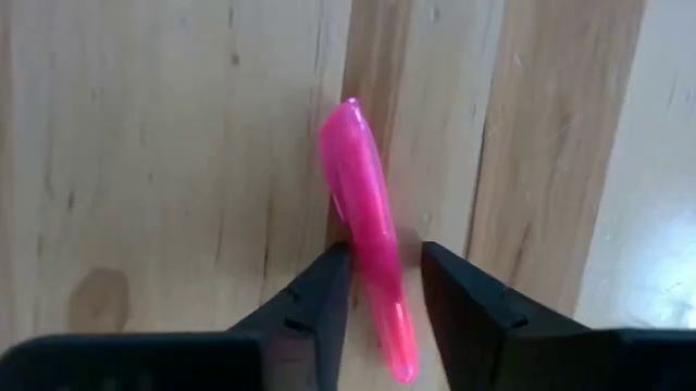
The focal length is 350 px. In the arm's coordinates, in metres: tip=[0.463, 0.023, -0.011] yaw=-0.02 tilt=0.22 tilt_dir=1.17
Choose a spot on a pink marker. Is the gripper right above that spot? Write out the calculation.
Pink marker: at (364, 227)
Where the gripper would land: (388, 255)
Offset right in the picture ≈ -0.009 m
Offset up in the picture ≈ 0.013 m
Picture right, in the arm's axes = (cos(yaw), sin(yaw)) = (cos(-0.02), sin(-0.02)) = (1.000, -0.020)
Picture up, in the arm's axes = (-sin(yaw), cos(yaw)) = (0.020, 1.000)
Move = offset right · picture right + offset up · picture up = -0.009 · (1.000, -0.020) + 0.013 · (0.020, 1.000) = (-0.009, 0.013) m
Goal = tip + move = (0.463, 0.023) + (-0.009, 0.013) = (0.454, 0.036) m
Distance to move = √((-0.009)² + 0.013²) = 0.016 m
Lined up (within 0.02 m)? 0.016 < 0.02, so yes
